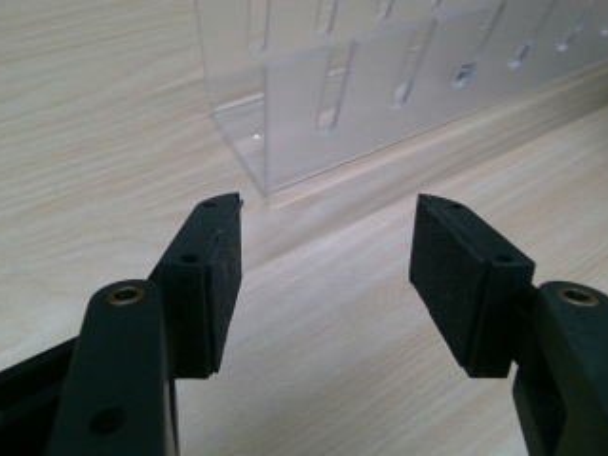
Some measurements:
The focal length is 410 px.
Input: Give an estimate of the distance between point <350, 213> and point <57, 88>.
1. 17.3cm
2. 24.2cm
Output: 1.
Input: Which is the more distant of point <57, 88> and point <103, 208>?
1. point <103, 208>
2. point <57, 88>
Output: 2.
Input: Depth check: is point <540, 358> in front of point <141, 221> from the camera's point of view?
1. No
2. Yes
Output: 2.
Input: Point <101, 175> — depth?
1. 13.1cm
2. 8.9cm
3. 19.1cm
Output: 3.
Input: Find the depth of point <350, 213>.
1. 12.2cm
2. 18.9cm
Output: 2.
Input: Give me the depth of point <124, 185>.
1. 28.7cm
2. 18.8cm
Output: 2.
